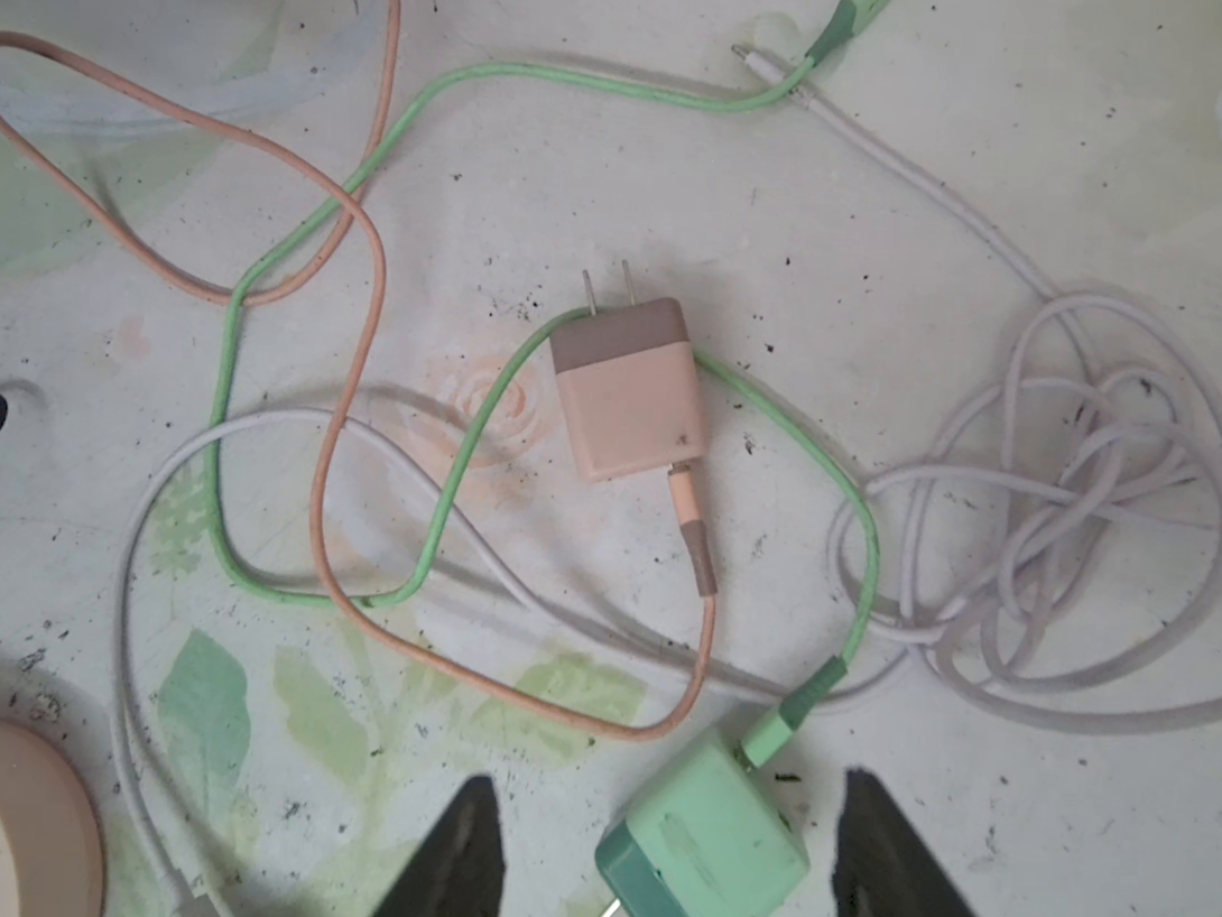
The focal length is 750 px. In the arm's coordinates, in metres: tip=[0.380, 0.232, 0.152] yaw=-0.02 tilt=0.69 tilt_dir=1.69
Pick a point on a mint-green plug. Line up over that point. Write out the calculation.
Mint-green plug: at (702, 863)
Where the gripper would land: (709, 668)
Offset right in the picture: about -0.001 m
Offset up in the picture: about -0.043 m
Picture right, in the arm's axes = (cos(yaw), sin(yaw)) = (cos(-0.02), sin(-0.02)) = (1.000, -0.020)
Picture up, in the arm's axes = (-sin(yaw), cos(yaw)) = (0.020, 1.000)
Move = offset right * picture right + offset up * picture up = -0.001 * (1.000, -0.020) + (-0.043) * (0.020, 1.000) = (-0.002, -0.043) m
New position = tip + move = (0.380, 0.232) + (-0.002, -0.043) = (0.378, 0.189) m
Length of the move = sqrt((-0.002)^2 + (-0.043)^2) = 0.043 m
Lined up before the move (within 0.02 m)? 0.043 >= 0.02, so no
